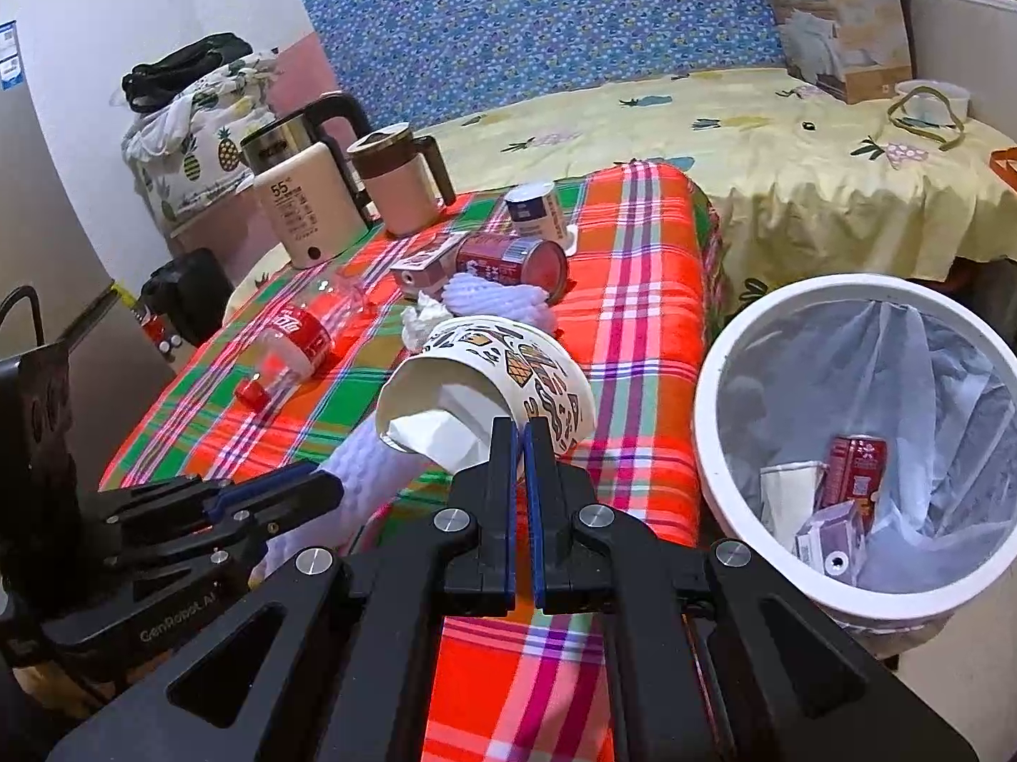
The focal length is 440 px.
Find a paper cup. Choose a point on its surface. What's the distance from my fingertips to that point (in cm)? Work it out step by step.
Where the fingertips would meet: at (512, 444), depth ≈ 12.9 cm
Paper cup: at (480, 368), depth ≈ 13.6 cm
Forward = object depth − fingertip depth = 13.6 − 12.9 = 0.7 cm
Right of the fingertips ≈ -1.0 cm
Down from the fingertips ≈ -2.2 cm
Straight-line distance = √(forward² + right² + down²) = √(0.7² + (-1.0)² + (-2.2)²) = 2.5 cm
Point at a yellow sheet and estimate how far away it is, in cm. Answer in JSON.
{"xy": [802, 208], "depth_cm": 52.6}
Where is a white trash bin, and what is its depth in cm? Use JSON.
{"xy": [814, 362], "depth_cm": 27.1}
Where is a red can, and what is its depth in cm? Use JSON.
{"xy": [504, 259], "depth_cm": 32.4}
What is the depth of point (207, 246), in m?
1.18
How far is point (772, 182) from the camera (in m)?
0.54
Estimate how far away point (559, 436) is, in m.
0.15
